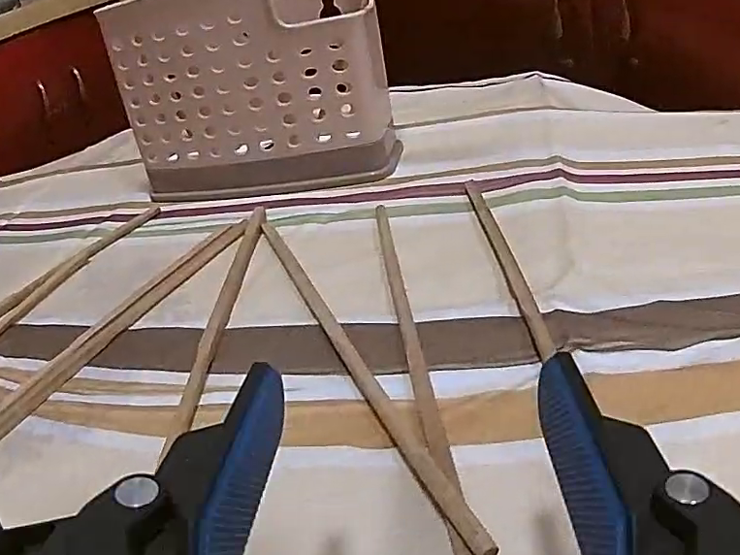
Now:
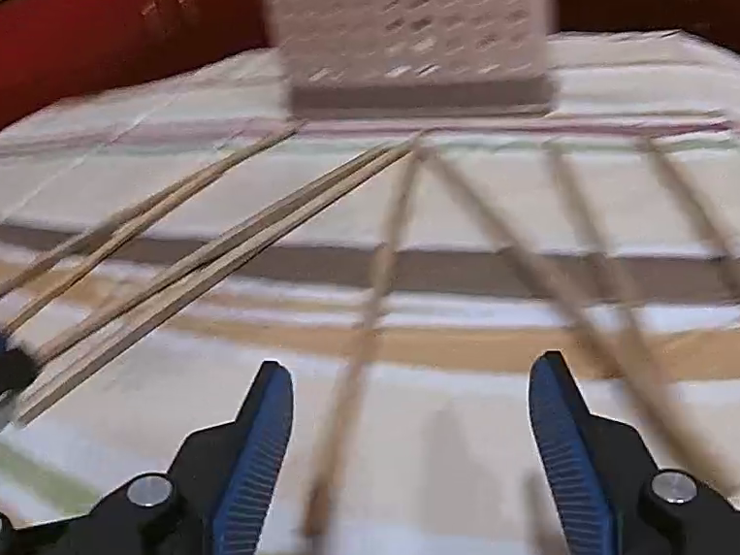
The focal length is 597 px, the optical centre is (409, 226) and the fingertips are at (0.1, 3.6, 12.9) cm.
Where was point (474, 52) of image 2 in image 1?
[310, 126]
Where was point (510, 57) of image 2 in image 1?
[344, 127]
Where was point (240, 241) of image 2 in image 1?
[100, 327]
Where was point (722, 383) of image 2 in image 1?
[504, 445]
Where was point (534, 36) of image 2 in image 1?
[365, 104]
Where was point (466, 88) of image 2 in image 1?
[305, 161]
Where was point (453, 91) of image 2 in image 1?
[294, 164]
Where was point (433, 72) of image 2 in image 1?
[273, 148]
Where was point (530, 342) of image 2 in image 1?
[327, 415]
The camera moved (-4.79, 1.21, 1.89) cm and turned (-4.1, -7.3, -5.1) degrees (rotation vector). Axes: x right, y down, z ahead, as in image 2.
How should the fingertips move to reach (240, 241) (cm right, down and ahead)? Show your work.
In image 1: (100, 327)
Lens distortion: too large to triangulate
Estimated depth ~ 27.7 cm
Right of the camera ~ -8.1 cm
Down from the camera ~ 0.7 cm
Offset = (right, down, depth) - fingertips = (-8.1, 0.7, 27.7) - (0.1, 3.6, 12.9) = (-8.2, -2.9, 14.8) cm
Would the fingertips close on that exact spot? no
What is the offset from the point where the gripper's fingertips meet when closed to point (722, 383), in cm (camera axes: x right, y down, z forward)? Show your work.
In image 1: (504, 445)
Lens distortion: too large to triangulate
Estimated depth ~ 16.0 cm
Right of the camera ~ 9.6 cm
Down from the camera ~ 4.8 cm
Offset = (right, down, depth) - fingertips = (9.6, 4.8, 16.0) - (0.1, 3.6, 12.9) = (9.5, 1.2, 3.1) cm
Would the fingertips close on that exact spot? no
